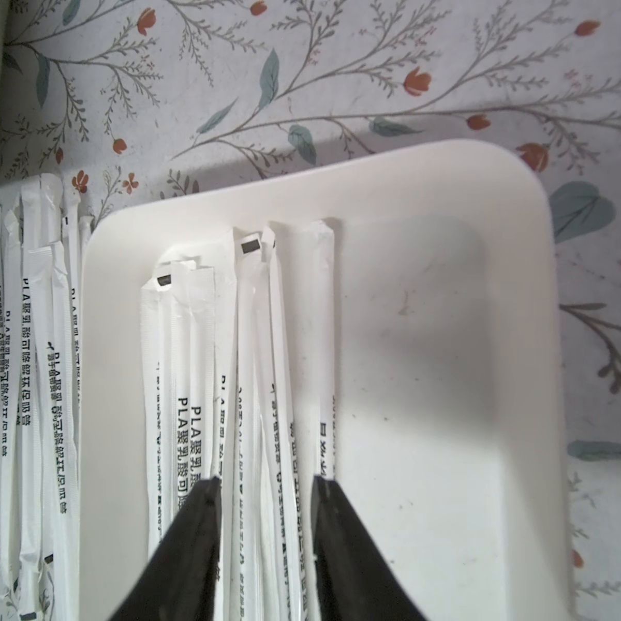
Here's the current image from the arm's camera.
Q: Left/right offset of the floral cloth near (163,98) with respect to the end effector?
A: left: 64 mm
Q: how far ahead along the gripper direction is the floral cloth
A: 179 mm
Q: Seen from my wrist camera, is the floral cloth above or below my line, and how far?
A: up: 98 mm
